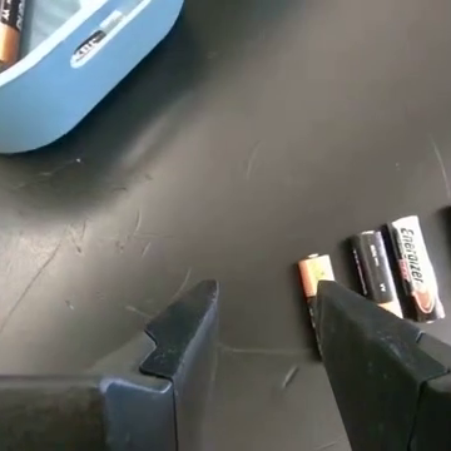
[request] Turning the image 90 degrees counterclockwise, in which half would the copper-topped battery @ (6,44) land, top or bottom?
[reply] Bottom.
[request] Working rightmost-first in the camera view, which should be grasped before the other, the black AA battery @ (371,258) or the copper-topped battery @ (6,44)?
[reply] The black AA battery.
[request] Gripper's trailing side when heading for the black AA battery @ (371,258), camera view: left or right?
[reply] Left.
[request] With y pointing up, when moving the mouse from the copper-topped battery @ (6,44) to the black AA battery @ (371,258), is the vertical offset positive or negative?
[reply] Negative.
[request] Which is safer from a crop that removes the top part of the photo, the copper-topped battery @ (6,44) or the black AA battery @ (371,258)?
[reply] The black AA battery.
